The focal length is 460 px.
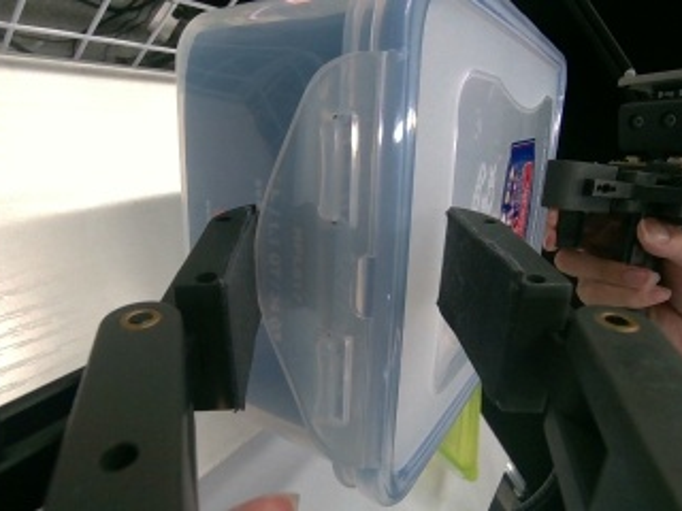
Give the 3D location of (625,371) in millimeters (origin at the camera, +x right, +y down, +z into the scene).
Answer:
(38, 16, 63)

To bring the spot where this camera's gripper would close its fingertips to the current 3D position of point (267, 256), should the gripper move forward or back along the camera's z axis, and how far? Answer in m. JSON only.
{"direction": "forward", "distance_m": 0.027}

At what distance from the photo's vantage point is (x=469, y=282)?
0.332ft

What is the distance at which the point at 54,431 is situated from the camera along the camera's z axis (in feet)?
0.222

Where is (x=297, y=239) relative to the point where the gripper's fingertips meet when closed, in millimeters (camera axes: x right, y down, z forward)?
(-12, 0, 19)

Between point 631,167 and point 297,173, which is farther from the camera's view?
point 631,167

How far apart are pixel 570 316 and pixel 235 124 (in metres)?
0.107

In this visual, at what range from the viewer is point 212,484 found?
13.27 inches

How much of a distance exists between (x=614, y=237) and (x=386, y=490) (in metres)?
0.209

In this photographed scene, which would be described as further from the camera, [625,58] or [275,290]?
[625,58]

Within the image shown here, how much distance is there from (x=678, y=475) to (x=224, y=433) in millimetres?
359

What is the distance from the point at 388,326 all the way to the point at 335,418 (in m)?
0.036

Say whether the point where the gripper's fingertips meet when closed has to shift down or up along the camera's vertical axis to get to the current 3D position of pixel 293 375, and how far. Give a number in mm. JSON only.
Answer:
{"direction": "down", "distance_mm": 41}

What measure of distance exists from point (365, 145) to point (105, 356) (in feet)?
0.223

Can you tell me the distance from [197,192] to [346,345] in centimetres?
7.6

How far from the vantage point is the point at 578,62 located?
1.114 metres

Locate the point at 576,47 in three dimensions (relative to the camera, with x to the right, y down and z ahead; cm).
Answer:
(55.5, -49.2, 111.1)

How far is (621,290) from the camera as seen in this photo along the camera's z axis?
275 millimetres

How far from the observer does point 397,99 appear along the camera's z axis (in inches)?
3.97

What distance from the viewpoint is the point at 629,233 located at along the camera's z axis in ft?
0.843

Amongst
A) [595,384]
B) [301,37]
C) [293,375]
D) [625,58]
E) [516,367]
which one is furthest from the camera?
[625,58]

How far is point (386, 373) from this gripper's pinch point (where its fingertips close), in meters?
0.042

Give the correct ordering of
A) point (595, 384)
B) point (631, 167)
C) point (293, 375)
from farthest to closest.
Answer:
point (631, 167)
point (293, 375)
point (595, 384)

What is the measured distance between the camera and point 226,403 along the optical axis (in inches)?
3.43

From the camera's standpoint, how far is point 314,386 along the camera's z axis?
13.8cm

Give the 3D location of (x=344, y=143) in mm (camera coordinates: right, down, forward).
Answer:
(1, -26, 107)

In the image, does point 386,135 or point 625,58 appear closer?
point 386,135
